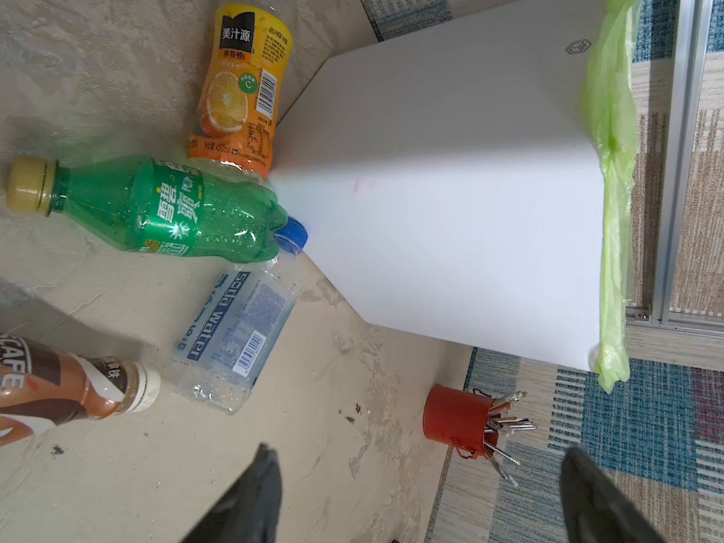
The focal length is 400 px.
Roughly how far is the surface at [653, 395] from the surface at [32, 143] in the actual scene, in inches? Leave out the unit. 37.4
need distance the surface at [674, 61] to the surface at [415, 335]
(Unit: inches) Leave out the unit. 19.9
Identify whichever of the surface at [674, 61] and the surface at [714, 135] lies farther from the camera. surface at [714, 135]
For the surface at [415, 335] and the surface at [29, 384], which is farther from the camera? surface at [415, 335]
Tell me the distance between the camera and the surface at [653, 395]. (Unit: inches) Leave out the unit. 28.5
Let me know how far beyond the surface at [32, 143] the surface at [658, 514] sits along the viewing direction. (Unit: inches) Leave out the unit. 14.3
